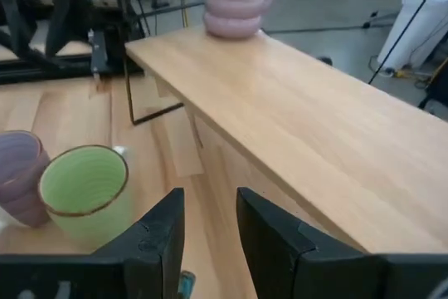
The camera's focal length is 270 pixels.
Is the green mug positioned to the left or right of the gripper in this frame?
Left.
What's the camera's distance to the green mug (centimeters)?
31.1 cm.
